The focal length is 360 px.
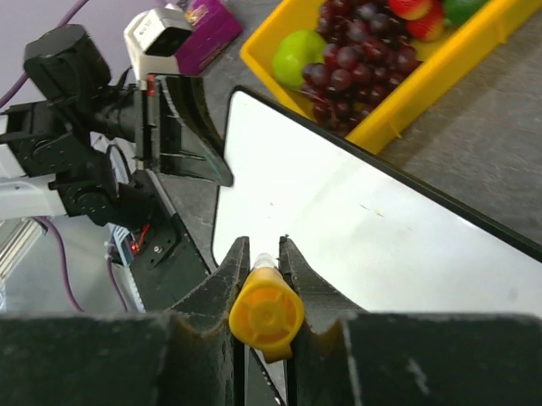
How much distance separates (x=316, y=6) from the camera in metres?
0.473

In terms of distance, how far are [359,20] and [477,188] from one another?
215 mm

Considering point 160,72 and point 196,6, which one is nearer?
point 160,72

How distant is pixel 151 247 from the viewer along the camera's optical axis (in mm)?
538

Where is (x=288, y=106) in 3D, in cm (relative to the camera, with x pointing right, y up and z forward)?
(1.9, 10.7, 39.9)

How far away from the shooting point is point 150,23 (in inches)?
13.13

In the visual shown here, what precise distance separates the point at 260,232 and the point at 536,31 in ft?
1.028

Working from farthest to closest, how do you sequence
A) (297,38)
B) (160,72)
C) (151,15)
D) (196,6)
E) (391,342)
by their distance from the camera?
(196,6), (297,38), (160,72), (151,15), (391,342)

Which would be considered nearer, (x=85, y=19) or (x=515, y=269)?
(x=515, y=269)

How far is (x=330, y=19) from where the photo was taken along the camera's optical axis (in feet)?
1.357

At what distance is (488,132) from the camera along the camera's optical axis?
32.5 cm

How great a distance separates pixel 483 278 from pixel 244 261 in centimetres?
13.3

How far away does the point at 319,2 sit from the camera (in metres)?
0.470

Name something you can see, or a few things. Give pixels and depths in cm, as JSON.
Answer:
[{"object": "marker", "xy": [264, 318], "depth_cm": 7.7}]

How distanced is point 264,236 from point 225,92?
13.22 inches

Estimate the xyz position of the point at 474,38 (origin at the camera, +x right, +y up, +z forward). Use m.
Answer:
(0.173, 0.140, 0.304)

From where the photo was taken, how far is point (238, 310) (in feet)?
0.249

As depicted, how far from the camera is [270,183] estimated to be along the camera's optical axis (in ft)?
0.987
